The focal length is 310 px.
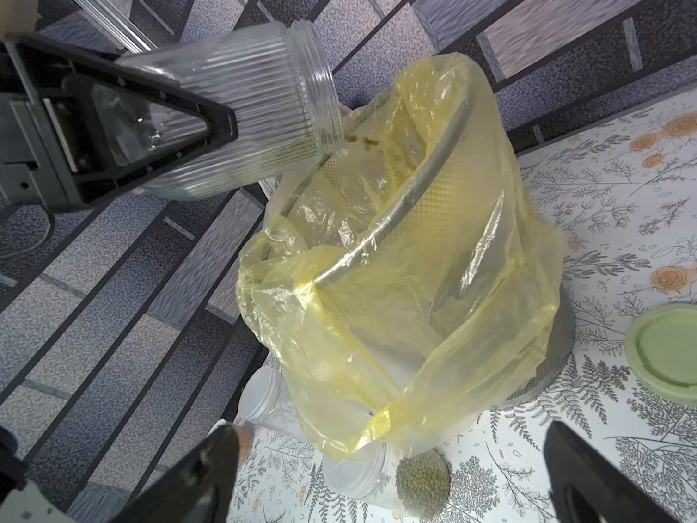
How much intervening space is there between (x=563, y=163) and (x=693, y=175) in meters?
0.165

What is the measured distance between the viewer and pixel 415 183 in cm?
16.0

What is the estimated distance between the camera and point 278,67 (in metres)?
0.176

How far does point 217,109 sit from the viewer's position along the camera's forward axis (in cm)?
17.1

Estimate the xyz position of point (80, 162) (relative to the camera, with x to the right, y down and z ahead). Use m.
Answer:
(-0.118, -0.041, 0.155)

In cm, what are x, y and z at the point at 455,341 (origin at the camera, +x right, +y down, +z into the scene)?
(6.7, 4.6, 18.4)

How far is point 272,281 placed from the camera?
21.7 cm

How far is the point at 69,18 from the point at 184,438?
0.852m

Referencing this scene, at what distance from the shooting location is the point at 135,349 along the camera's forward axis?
2.334ft

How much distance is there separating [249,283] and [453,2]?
0.502 metres

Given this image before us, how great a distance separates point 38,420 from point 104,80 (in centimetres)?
71.7

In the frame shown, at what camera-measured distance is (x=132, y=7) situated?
731mm

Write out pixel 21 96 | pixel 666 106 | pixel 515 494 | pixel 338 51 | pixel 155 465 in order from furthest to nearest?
pixel 155 465, pixel 338 51, pixel 666 106, pixel 515 494, pixel 21 96

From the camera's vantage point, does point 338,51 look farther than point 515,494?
Yes

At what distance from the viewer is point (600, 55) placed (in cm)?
42.0

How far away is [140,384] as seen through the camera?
0.708 metres

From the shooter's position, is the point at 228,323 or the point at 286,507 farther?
the point at 228,323
